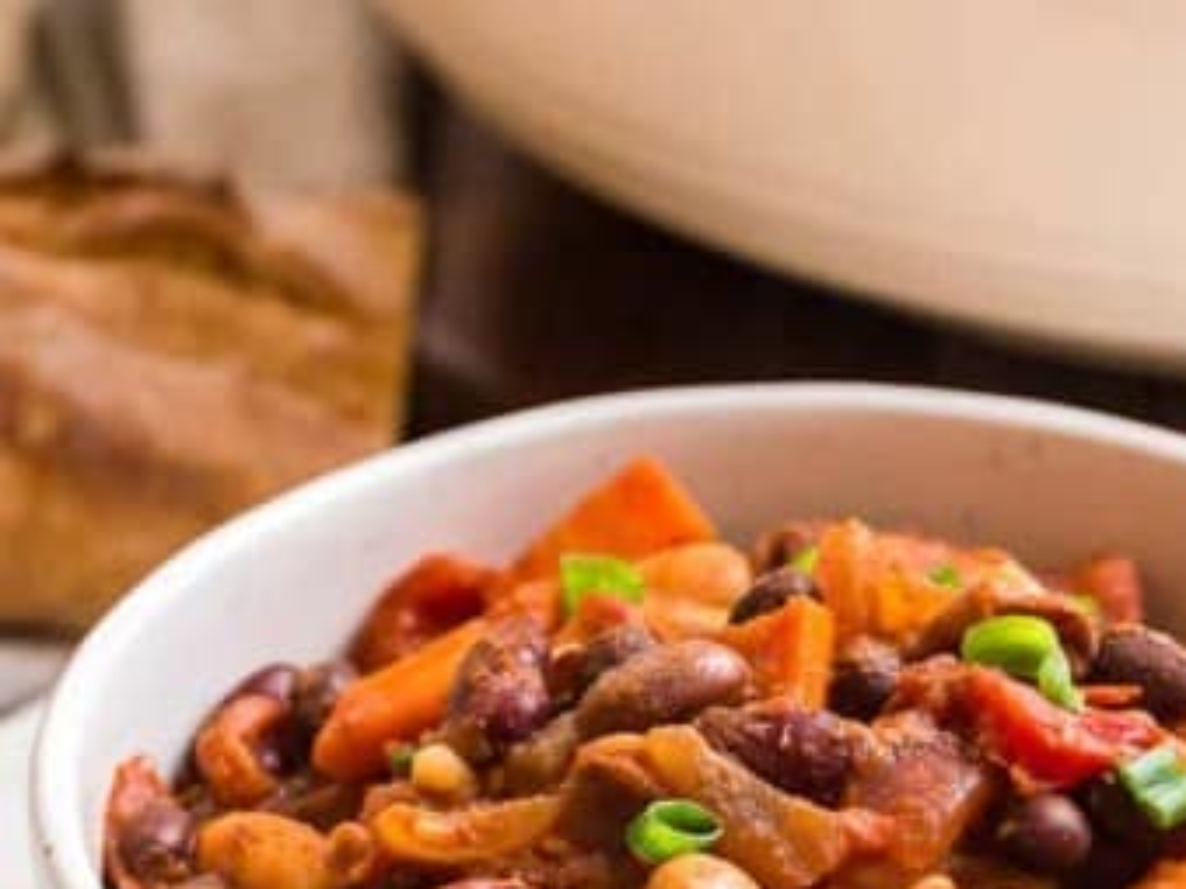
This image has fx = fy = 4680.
depth of the diced tomato seen at (x=1051, y=729)
Reply in plain English. The diced tomato seen at (x=1051, y=729) sits about 424 mm away.
Compute the norm of the vector from the green onion slice seen at (x=669, y=831) to the diced tomato seen at (x=1051, y=729). Reply in plain English. Just about 38 mm.
